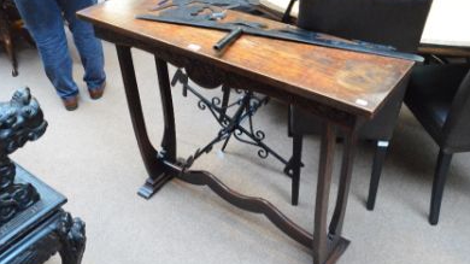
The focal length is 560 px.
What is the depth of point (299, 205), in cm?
240.5
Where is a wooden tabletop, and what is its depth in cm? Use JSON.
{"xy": [259, 56], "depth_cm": 167.7}
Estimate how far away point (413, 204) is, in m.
2.39
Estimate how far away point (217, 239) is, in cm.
224.7
